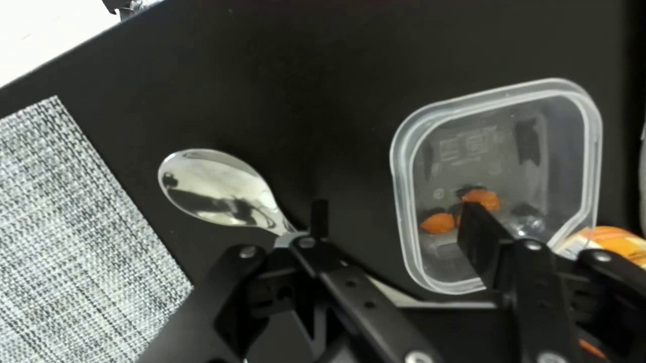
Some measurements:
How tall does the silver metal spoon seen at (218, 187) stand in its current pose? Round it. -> 0.02 meters
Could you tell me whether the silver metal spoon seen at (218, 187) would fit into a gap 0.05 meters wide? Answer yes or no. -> yes
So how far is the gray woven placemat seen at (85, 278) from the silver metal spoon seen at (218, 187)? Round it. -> 0.08 meters
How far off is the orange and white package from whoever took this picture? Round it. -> 0.19 meters
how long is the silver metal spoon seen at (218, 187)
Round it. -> 0.05 meters
